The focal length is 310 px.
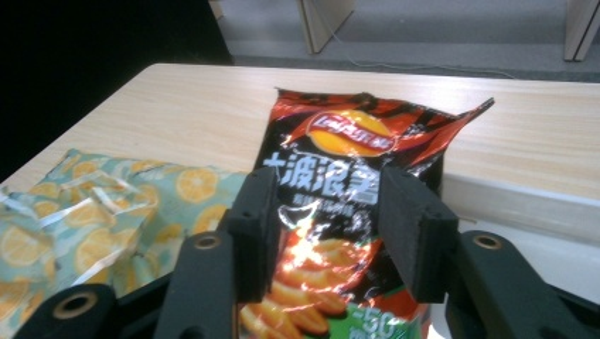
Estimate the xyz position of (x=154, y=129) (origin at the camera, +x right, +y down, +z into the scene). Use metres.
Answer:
(-0.216, -0.060, 0.458)

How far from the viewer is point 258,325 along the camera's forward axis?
7.44 inches

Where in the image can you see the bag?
(340, 141)

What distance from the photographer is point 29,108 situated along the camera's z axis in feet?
3.154

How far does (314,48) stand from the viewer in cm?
174.6

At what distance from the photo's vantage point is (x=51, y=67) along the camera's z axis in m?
1.006

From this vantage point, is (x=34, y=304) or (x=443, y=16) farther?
(x=443, y=16)

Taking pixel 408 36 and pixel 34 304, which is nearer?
pixel 34 304

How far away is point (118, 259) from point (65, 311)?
19.7 cm

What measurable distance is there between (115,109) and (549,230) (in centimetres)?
61.3

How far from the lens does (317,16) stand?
5.472 feet

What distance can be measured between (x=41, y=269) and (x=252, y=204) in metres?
0.307

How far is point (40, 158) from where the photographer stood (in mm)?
476

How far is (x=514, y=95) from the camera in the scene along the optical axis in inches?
13.08

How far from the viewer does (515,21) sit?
1508mm

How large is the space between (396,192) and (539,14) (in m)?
1.971

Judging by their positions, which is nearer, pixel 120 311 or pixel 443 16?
pixel 120 311

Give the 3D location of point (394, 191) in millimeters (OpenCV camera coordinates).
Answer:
(28, 7, 91)
